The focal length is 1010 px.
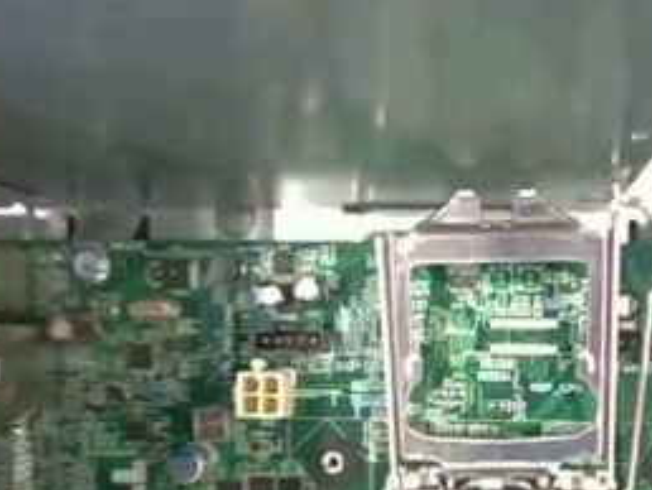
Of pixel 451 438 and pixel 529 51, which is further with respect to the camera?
pixel 451 438

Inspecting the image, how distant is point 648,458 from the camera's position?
0.211 m

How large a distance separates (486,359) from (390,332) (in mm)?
26

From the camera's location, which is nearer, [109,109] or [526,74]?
[526,74]

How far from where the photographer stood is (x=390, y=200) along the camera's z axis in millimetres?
229

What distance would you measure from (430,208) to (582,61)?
110mm

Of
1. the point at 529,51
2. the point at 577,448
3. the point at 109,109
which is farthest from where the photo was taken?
the point at 577,448

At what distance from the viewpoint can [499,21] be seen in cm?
10.7

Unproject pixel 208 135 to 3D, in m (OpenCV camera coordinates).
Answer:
(-0.018, -0.017, 0.168)

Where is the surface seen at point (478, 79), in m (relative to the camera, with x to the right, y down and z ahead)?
(0.020, -0.021, 0.129)

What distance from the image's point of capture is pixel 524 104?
0.458 ft

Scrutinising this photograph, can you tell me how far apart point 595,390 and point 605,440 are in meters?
0.015

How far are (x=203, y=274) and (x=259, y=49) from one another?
0.387 feet

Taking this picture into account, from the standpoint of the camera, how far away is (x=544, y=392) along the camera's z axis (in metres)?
0.217

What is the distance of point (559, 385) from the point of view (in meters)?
0.217

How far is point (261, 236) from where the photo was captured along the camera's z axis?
0.778 feet

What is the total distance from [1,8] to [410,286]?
12.0cm

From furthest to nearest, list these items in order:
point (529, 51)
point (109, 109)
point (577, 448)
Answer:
point (577, 448) → point (109, 109) → point (529, 51)

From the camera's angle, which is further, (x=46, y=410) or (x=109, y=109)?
(x=46, y=410)

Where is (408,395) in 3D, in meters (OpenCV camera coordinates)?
(0.019, 0.034, 0.222)

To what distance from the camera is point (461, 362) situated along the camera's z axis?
8.71 inches

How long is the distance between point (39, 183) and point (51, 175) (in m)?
0.012

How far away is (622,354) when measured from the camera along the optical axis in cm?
21.4
